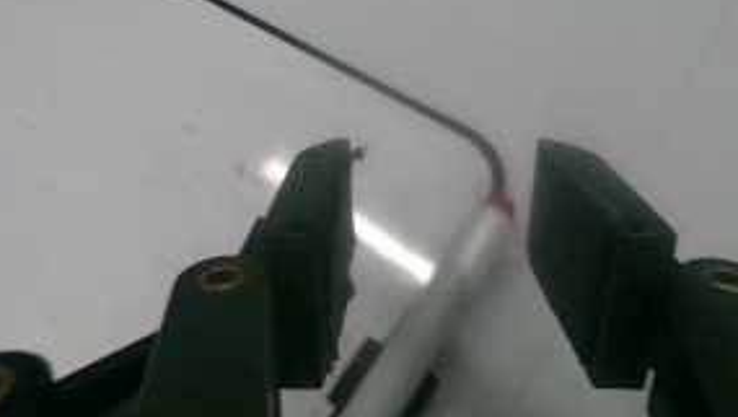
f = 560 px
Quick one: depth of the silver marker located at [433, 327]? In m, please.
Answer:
Estimated at 0.132 m.
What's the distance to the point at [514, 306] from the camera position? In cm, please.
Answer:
The point at [514, 306] sits about 13.7 cm away.
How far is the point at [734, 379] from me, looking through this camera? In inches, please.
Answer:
Its depth is about 2.2 in.
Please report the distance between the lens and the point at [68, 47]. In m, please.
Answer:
About 0.184 m.
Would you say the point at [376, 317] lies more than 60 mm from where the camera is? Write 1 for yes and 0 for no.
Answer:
1
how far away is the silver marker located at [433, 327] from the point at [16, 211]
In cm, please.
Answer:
About 11.3 cm apart.
